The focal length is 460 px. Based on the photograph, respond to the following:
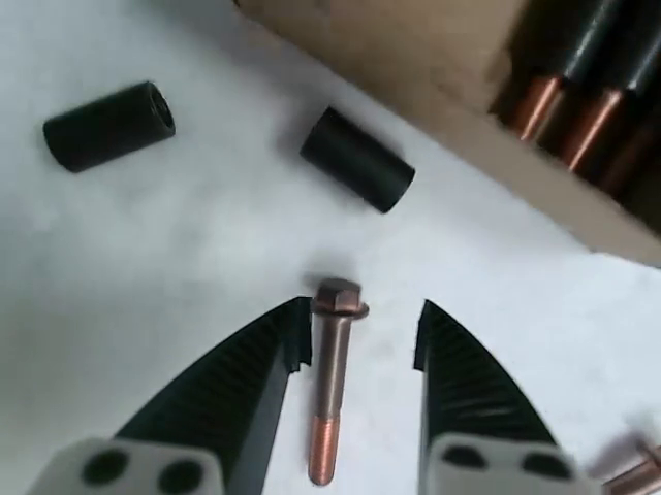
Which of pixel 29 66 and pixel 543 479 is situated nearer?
pixel 543 479

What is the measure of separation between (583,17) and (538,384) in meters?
0.121

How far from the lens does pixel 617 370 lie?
0.554 ft

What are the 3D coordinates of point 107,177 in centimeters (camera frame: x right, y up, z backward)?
(-7.6, 2.3, -15.3)

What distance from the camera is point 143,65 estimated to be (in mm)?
148

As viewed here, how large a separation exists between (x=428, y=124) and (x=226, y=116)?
0.065m

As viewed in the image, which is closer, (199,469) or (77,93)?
(199,469)

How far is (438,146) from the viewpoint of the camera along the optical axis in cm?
15.5

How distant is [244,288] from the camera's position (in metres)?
0.160

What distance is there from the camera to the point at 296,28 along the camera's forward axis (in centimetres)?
13.5

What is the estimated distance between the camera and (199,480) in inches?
2.78

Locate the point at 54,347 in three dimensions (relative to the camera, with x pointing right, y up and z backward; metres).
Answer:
(-0.098, -0.034, -0.161)

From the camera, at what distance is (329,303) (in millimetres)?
155

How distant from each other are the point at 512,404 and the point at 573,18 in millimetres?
112

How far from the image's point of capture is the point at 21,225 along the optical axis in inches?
6.09

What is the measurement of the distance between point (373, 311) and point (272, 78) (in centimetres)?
8.5

